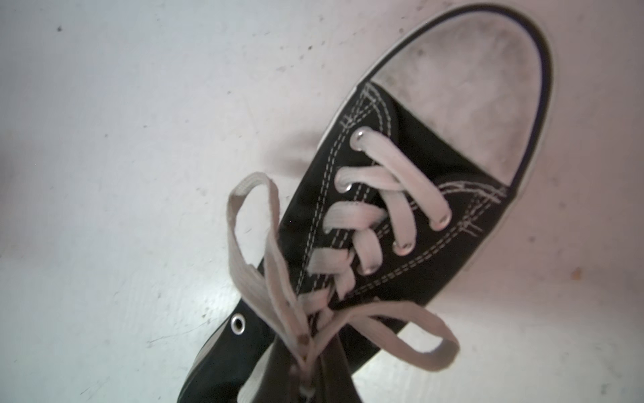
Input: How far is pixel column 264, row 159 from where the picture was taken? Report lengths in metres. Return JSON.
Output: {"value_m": 0.150}
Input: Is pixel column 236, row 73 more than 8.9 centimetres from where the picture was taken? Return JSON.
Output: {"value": true}
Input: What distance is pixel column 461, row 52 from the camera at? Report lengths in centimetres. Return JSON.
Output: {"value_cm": 8.5}
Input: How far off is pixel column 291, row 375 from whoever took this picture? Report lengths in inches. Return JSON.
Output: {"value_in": 2.6}
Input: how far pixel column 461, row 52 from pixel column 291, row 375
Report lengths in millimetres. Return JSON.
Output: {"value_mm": 119}
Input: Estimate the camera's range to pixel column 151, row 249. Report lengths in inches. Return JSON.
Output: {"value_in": 6.6}
